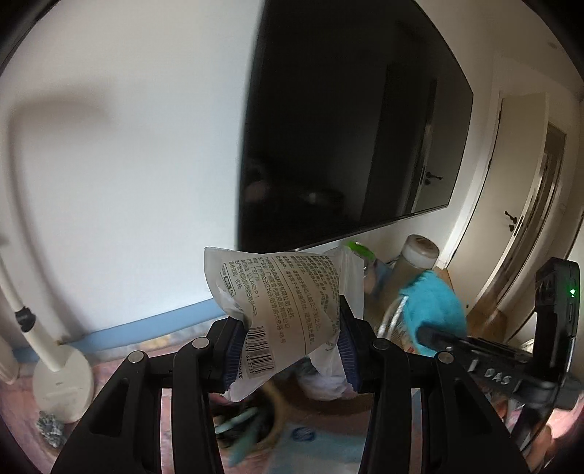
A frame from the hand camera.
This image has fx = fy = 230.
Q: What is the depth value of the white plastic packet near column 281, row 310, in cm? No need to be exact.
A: about 9 cm
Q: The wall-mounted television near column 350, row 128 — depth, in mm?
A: about 278 mm
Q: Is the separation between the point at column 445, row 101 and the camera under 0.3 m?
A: no
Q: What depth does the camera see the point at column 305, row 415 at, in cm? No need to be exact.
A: about 22 cm
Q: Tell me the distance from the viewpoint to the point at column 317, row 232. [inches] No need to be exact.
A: about 14 in
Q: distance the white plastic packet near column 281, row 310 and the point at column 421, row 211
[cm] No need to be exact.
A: about 67 cm
